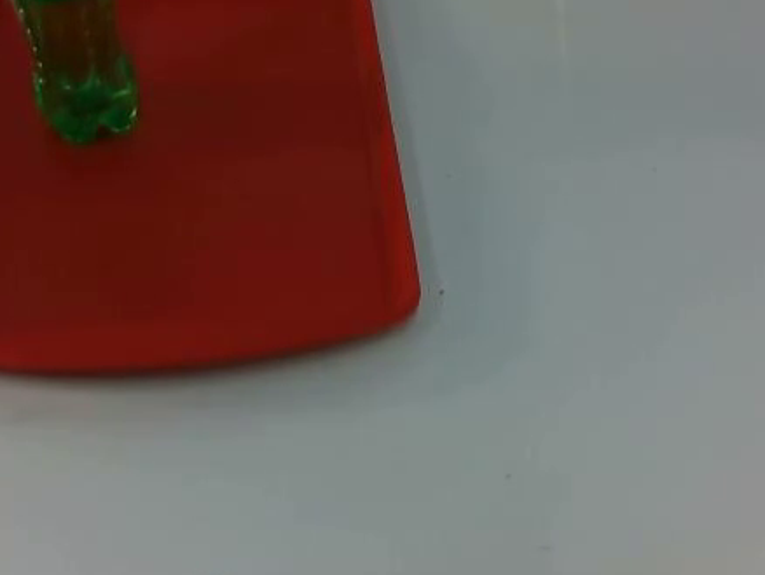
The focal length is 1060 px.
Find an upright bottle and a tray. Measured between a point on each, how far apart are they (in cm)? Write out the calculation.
Upright bottle: pixel (75, 21), depth ~ 55.3 cm
Tray: pixel (222, 210), depth ~ 57.1 cm
Offset across the image ~ 12.0 cm
Depth offset = 57.1 - 55.3 = 1.8 cm
Total distance = sqrt(offset across the image**2 + depth offset**2) = sqrt(12.0**2 + 1.8**2) = 12.1 cm
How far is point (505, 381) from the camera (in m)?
0.489
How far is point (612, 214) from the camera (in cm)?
55.7
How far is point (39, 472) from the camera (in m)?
0.470
